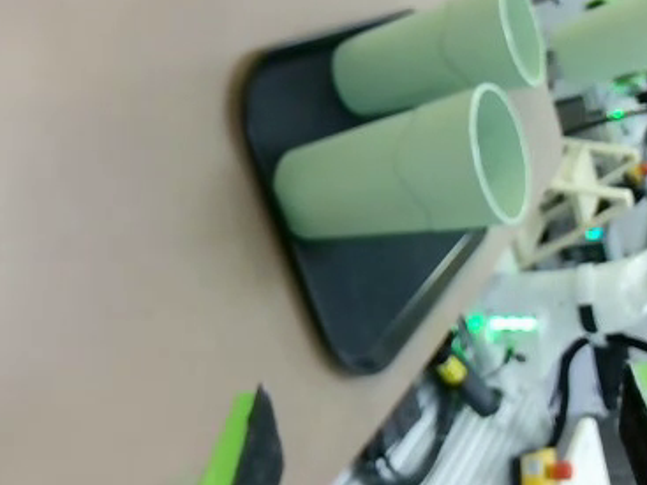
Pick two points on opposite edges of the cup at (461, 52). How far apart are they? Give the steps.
Physical size ≈ 17.4 cm
Edges: (338, 96), (538, 25)
Apparent size = √((538 - 338)² + (96 - 25)²) = 212 px
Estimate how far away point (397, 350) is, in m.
0.513
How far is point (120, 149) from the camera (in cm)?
34.0
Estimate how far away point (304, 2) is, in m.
0.516
